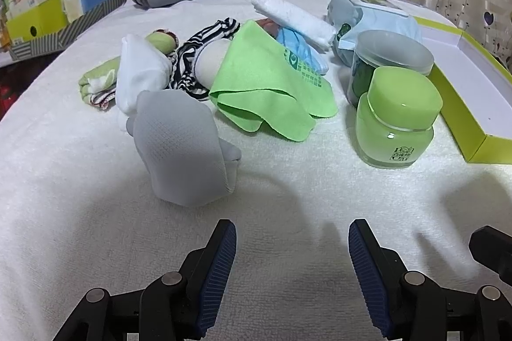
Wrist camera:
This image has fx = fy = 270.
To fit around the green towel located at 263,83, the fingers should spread 8.4 cm.
